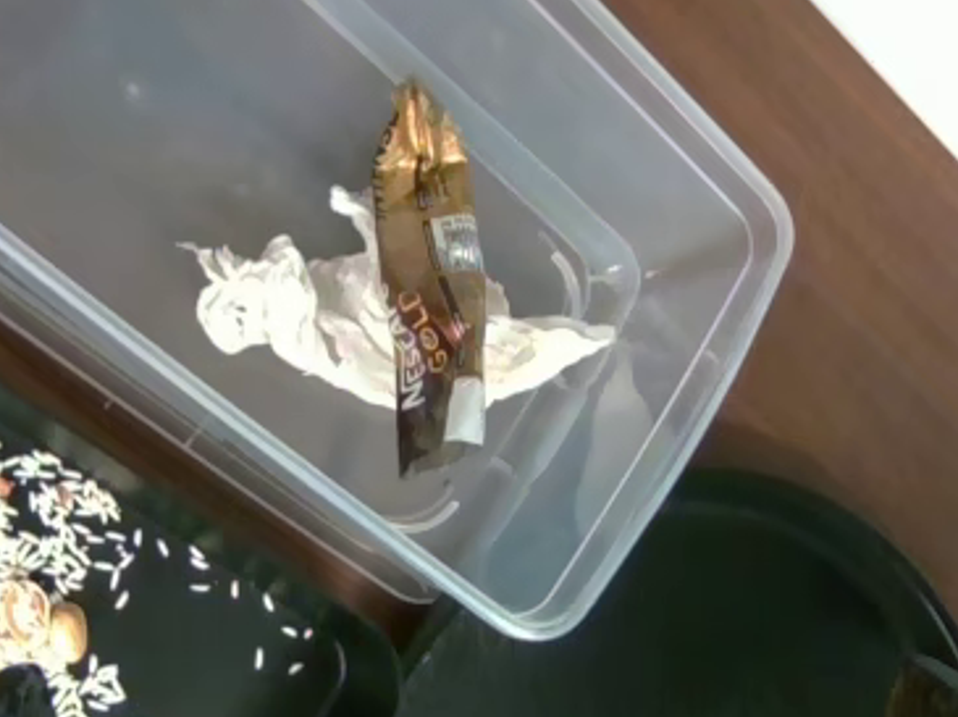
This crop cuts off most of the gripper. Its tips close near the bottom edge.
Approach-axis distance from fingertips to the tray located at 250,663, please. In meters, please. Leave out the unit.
0.17

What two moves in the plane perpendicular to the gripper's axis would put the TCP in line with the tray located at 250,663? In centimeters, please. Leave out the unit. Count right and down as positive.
-8, 15

